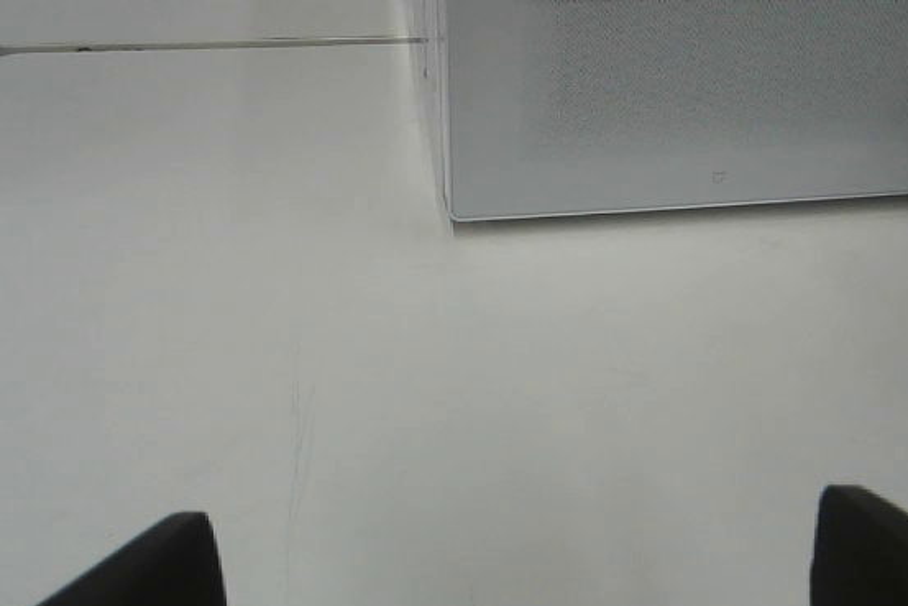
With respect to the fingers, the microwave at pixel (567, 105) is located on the right.
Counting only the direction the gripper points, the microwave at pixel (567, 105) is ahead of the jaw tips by 15.2 in.
